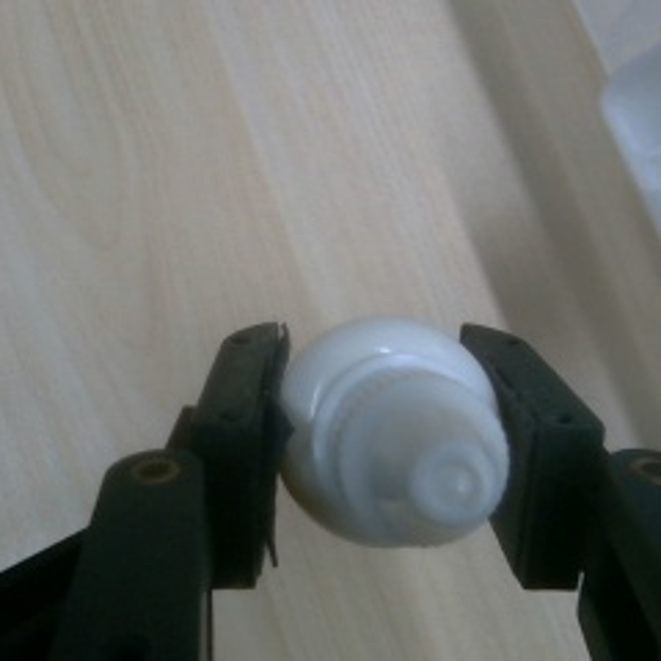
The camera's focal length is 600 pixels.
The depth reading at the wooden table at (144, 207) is 16.4 cm.
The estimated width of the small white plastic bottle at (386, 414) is 2.8 cm.
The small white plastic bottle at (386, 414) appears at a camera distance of 7.5 cm.
